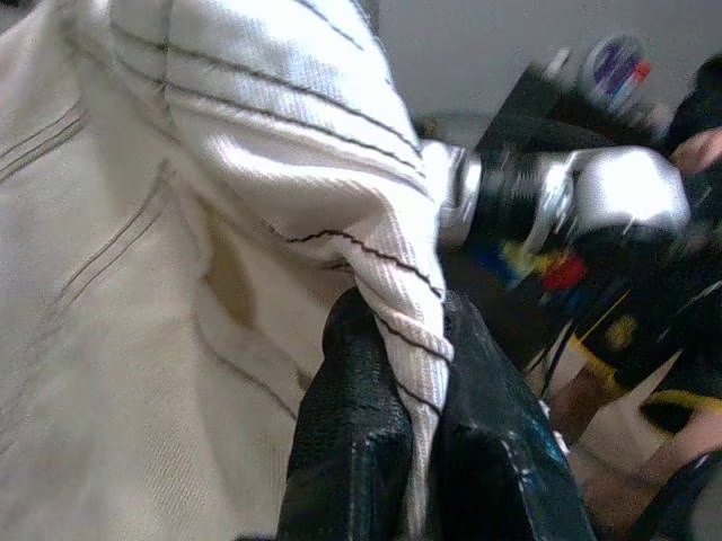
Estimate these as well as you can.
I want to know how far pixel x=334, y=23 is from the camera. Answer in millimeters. I'd say 71 millimeters.
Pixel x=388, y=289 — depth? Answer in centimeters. The depth is 6.5 centimeters.
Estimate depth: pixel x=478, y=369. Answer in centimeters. The camera is 6.2 centimeters from pixel x=478, y=369.
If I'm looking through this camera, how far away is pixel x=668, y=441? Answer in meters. It's about 0.875 meters away.
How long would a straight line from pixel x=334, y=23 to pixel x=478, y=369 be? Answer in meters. Somewhere around 0.057 meters.
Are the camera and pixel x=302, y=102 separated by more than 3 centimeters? yes
